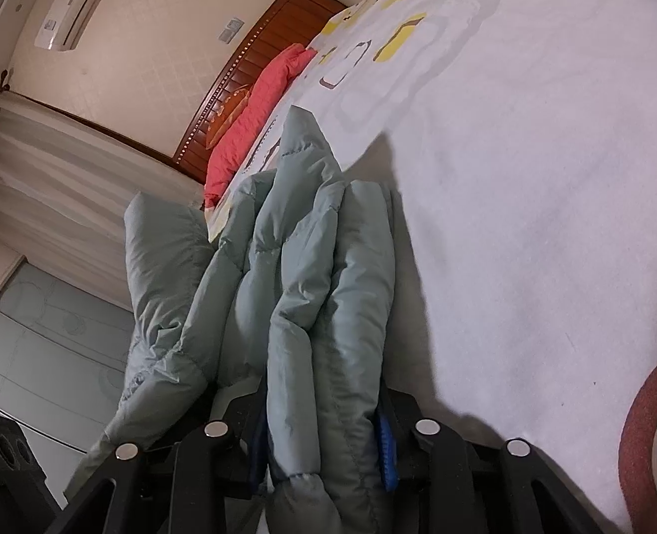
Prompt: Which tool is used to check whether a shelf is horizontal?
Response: A spirit level

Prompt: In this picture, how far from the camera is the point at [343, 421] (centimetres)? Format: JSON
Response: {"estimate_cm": 8.5}

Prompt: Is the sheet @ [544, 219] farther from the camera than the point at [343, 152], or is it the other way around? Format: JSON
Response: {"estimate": "point at [343, 152]"}

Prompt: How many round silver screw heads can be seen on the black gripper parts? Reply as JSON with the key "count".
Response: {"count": 4}

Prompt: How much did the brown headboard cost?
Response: I can't tell its price from a photo.

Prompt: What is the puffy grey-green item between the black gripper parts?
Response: It looks like a folded or bunched-up padded jacket.

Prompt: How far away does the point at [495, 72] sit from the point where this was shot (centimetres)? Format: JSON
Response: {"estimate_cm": 12.7}

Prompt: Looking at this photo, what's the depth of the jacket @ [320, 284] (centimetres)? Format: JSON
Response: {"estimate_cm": 11.4}

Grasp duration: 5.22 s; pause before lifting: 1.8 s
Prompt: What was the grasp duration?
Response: 5.22 s

